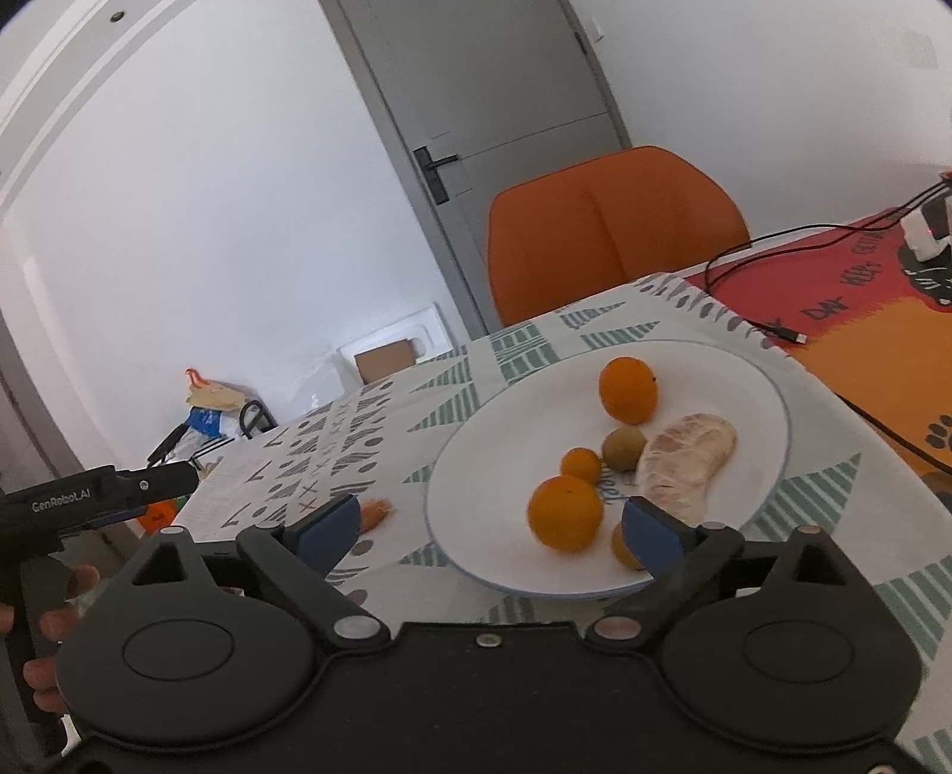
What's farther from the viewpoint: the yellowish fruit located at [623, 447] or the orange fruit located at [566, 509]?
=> The yellowish fruit
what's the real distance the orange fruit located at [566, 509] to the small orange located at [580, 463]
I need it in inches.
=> 1.6 inches
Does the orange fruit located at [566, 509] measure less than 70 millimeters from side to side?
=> Yes
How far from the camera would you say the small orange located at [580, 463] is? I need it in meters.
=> 0.241 meters
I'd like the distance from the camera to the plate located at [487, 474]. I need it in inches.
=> 10.9 inches
